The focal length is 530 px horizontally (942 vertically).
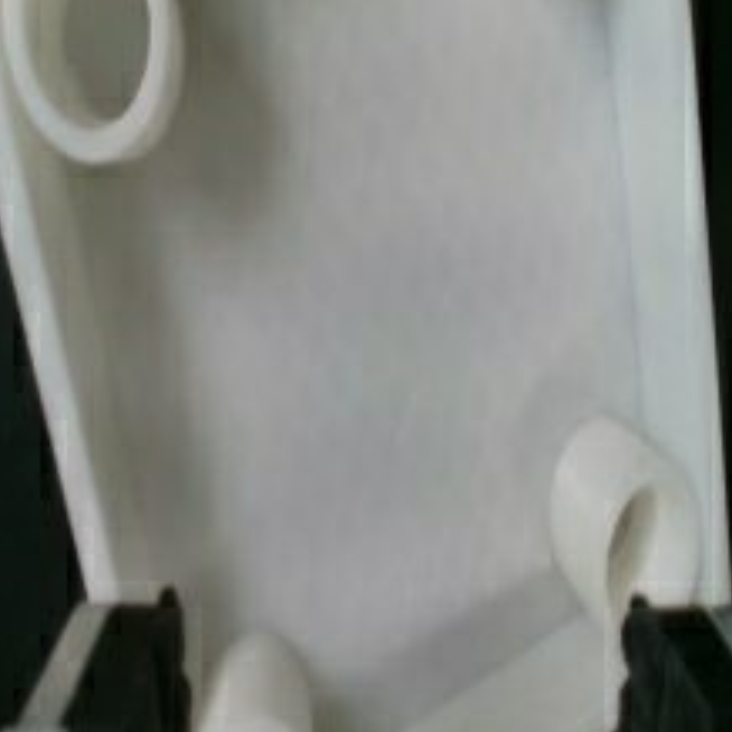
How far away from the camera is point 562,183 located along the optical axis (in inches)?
6.32

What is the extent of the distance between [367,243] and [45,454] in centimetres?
9.2

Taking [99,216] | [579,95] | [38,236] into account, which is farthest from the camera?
[579,95]

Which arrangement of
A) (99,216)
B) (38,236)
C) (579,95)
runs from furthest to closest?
1. (579,95)
2. (99,216)
3. (38,236)

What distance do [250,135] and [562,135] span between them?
0.092m

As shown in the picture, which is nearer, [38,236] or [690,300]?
[38,236]

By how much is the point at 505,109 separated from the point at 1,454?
14.8cm

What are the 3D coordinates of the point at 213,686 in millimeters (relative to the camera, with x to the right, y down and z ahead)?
(-43, 51, 151)

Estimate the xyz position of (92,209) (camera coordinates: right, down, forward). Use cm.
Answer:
(-7.0, -2.3, 13.7)

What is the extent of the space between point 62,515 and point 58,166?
0.171 feet

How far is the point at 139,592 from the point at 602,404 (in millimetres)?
141

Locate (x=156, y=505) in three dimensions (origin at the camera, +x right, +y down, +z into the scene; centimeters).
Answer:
(-5.8, 2.2, 14.9)

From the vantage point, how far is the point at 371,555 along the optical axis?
0.533 feet

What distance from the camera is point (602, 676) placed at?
0.164m

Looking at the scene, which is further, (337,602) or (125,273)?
(337,602)

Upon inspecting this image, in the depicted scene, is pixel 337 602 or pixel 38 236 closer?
pixel 38 236

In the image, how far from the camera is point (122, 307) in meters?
0.141

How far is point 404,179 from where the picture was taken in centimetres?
15.2

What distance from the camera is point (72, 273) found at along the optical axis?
0.423ft

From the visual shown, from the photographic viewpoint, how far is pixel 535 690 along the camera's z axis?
0.171 m

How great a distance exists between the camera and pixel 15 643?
14.6cm

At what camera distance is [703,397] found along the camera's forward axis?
0.149 meters

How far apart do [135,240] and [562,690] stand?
147 mm
